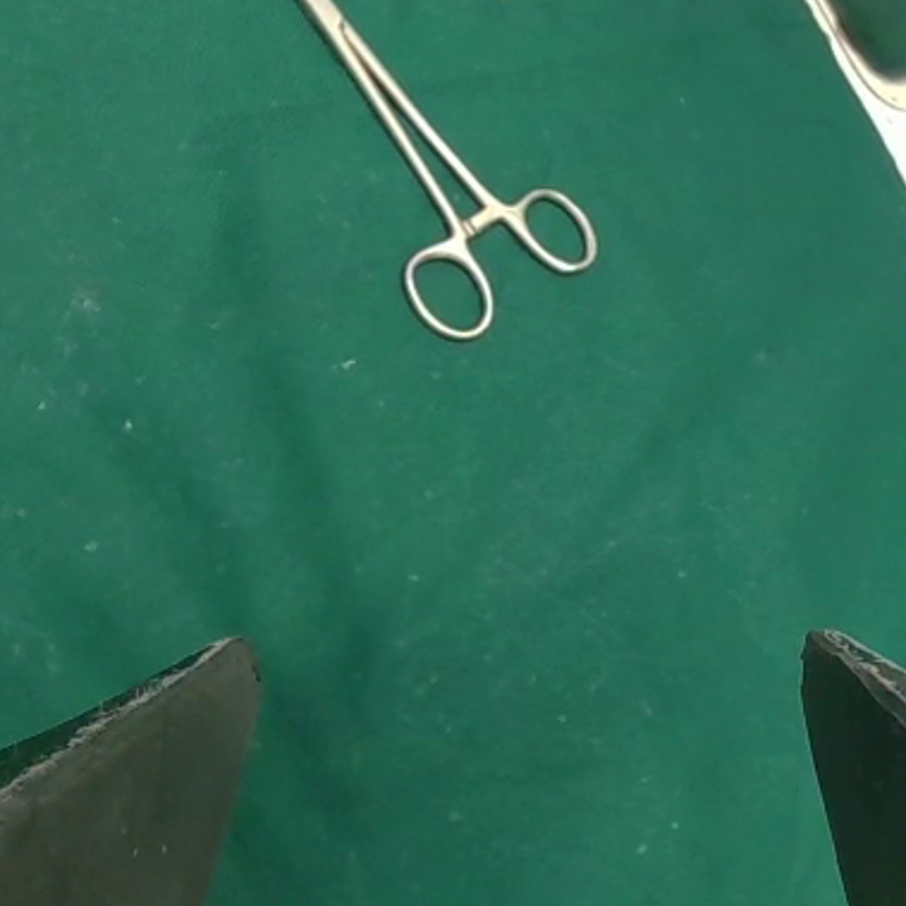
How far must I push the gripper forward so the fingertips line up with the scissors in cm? About 18.6 cm
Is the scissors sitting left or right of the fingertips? Left
